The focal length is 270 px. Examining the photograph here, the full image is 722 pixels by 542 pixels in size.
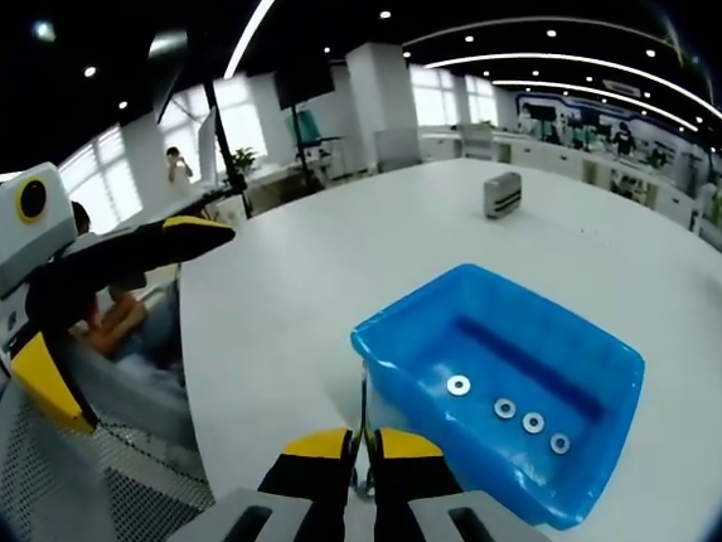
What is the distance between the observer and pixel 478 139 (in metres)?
2.411

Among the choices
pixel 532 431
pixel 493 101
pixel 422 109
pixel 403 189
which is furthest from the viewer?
pixel 493 101

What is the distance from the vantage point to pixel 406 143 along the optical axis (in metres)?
2.480

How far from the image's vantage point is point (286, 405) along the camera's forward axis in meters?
0.176

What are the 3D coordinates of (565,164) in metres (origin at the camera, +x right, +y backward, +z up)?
(1.818, -1.737, 1.029)

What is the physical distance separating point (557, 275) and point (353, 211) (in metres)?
0.408

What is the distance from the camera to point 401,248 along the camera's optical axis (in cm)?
36.4

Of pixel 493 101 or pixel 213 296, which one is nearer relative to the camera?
pixel 213 296

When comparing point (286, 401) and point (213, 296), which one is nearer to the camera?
point (286, 401)

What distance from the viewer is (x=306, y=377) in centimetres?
19.8

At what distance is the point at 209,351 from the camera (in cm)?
24.3

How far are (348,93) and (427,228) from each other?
4676 millimetres

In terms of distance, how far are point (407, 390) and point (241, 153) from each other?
3.180 m

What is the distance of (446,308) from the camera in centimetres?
20.4

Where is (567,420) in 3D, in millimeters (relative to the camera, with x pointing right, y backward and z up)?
(139, -116, -94)

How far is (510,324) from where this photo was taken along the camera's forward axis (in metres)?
0.179

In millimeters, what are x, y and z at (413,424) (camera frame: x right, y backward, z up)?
(34, -144, -95)

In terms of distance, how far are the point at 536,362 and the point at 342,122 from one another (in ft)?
15.561

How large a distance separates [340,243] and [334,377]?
0.252 metres

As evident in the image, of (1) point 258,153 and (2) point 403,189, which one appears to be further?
(1) point 258,153

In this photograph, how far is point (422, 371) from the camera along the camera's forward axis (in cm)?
18.2

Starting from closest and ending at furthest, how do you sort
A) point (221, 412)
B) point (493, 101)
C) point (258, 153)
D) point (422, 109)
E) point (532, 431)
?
1. point (532, 431)
2. point (221, 412)
3. point (258, 153)
4. point (422, 109)
5. point (493, 101)

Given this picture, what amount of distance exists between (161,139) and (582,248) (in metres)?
4.508
